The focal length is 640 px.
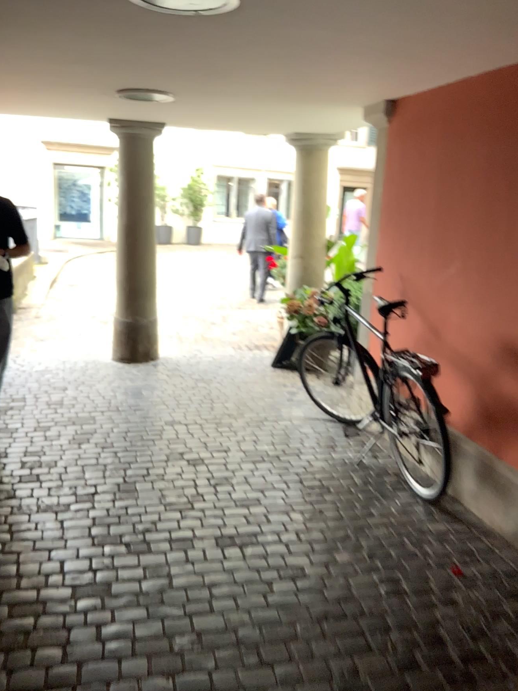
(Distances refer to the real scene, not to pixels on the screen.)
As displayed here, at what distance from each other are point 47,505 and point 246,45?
227cm

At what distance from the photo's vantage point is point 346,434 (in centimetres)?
432

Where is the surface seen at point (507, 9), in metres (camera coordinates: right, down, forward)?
(0.81, -1.09, 2.07)

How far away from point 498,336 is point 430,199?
1.04 m

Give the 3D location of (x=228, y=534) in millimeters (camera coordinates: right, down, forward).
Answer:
(-138, 850, 2866)

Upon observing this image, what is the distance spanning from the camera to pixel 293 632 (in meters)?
2.22

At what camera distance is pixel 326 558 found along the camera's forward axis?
273 cm

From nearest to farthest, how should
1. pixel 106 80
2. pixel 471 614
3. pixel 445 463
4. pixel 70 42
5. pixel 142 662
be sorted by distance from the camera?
1. pixel 142 662
2. pixel 471 614
3. pixel 70 42
4. pixel 445 463
5. pixel 106 80

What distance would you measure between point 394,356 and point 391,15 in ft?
6.16

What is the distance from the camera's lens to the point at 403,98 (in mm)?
3969

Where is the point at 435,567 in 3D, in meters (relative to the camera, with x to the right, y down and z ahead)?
(0.75, 0.94, 2.70)

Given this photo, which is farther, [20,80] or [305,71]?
[20,80]

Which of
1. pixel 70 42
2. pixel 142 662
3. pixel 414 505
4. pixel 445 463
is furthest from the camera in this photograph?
pixel 414 505

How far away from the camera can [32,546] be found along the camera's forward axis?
8.84 feet

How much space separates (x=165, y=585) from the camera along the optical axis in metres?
2.46

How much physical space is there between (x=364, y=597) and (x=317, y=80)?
2532mm

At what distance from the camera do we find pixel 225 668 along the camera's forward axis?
6.66 ft

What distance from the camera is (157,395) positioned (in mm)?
4924

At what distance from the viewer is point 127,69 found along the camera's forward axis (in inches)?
130

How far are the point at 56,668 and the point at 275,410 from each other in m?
2.87

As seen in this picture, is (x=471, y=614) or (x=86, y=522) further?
(x=86, y=522)

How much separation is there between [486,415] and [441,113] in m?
1.70

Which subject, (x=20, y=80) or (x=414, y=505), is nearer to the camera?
(x=414, y=505)
